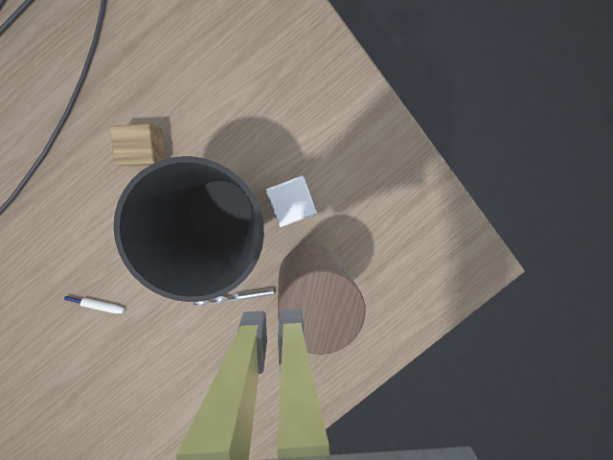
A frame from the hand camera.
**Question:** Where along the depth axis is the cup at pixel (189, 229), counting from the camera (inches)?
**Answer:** 10.9 inches or so.

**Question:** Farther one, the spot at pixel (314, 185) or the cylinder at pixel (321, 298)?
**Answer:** It's the spot at pixel (314, 185).

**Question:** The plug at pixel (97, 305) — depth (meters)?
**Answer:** 0.289 meters from the camera.

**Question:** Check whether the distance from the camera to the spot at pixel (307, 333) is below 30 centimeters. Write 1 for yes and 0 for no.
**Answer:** 1

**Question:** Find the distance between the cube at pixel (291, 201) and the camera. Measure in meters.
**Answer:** 0.264 meters, roughly.

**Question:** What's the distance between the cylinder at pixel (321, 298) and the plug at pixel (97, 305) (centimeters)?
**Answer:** 19.1 centimeters or so.

